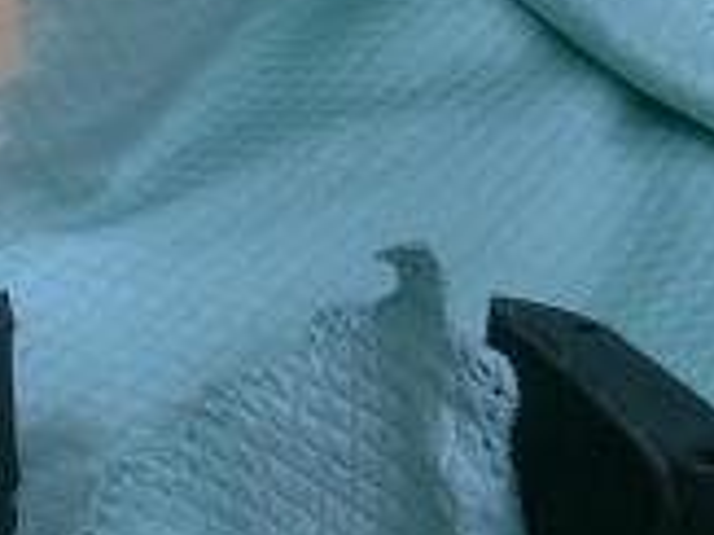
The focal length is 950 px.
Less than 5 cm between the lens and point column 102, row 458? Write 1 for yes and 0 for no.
0
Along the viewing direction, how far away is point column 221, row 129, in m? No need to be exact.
I'd say 0.12 m.
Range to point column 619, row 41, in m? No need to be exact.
It's 0.14 m away.
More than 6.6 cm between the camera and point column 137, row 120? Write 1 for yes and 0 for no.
1
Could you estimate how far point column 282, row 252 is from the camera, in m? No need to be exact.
Depth: 0.11 m.
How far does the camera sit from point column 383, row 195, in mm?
That's 116 mm.
